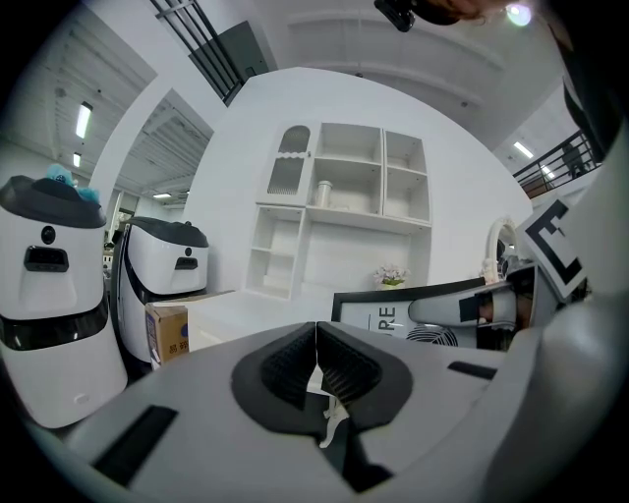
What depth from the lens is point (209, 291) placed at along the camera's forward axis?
1079 millimetres

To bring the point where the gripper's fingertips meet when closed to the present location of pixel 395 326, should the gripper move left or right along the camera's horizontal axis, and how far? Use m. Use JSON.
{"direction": "right", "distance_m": 0.089}

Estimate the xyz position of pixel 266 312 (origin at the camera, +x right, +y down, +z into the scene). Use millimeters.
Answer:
(-183, 238, 535)

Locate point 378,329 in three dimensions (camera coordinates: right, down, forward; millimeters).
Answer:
(82, 99, 166)

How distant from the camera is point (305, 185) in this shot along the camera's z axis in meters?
0.750

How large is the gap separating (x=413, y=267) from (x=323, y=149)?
3.396 ft

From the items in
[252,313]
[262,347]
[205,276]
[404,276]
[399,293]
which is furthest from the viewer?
[205,276]

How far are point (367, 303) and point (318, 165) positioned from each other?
87.5cm

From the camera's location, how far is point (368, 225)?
875 mm

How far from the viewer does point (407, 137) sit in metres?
0.727

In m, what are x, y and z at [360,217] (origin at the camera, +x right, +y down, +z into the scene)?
(0.246, -0.181, 0.764)

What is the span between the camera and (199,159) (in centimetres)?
213.3

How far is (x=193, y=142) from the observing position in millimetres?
1679

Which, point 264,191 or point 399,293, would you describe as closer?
point 399,293

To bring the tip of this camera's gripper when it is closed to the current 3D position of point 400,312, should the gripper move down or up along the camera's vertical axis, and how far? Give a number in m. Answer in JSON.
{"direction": "down", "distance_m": 0.020}

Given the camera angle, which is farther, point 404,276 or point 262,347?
point 404,276

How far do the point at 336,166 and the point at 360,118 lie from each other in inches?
30.82

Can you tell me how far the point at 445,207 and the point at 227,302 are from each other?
149.5cm

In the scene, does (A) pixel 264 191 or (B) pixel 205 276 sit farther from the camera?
(B) pixel 205 276

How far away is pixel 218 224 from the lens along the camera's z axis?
1134 millimetres

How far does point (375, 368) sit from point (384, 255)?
0.963 meters

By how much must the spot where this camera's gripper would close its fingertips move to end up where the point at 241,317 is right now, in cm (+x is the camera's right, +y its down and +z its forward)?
(-25.3, 17.0, 33.6)

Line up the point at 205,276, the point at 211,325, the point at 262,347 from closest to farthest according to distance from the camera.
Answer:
the point at 262,347, the point at 211,325, the point at 205,276

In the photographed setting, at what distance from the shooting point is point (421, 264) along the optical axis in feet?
2.397

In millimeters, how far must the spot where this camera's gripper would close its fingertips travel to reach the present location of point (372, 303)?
106

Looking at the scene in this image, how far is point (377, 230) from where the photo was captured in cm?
92.8

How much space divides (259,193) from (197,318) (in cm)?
68.5
